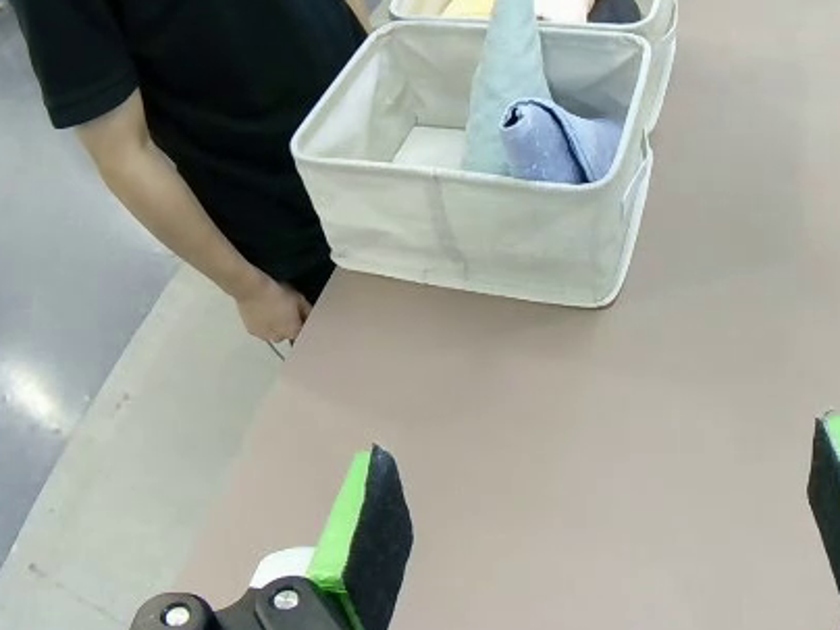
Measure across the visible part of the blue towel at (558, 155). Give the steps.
Physical span ≈ 5.6 cm
Edge pixels: (556, 182), (563, 110)
Span in the image = √((563 - 556)² + (182 - 110)²) = 72 px
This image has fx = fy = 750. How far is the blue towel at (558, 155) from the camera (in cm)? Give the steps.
Distance = focal length · physical span / span in the image = 750 · 5.6 / 72 = 58.3 cm
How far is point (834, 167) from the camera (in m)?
0.733
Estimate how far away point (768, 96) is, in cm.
81.8
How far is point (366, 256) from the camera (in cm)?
68.0
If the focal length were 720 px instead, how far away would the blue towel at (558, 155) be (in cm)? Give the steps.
Distance = focal length · physical span / span in the image = 720 · 5.6 / 72 = 56.0 cm
